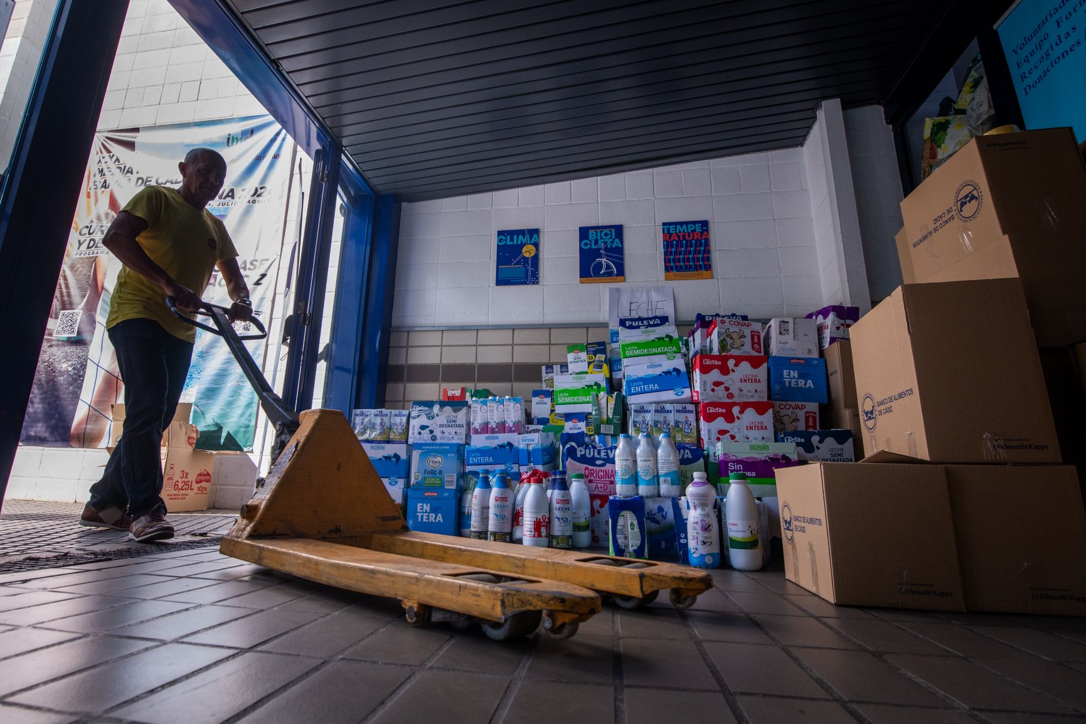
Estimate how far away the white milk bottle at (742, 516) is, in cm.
190.9
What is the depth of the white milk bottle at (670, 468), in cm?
227.0
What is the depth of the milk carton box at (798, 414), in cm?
270.1
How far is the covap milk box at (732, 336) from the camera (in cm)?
288.5
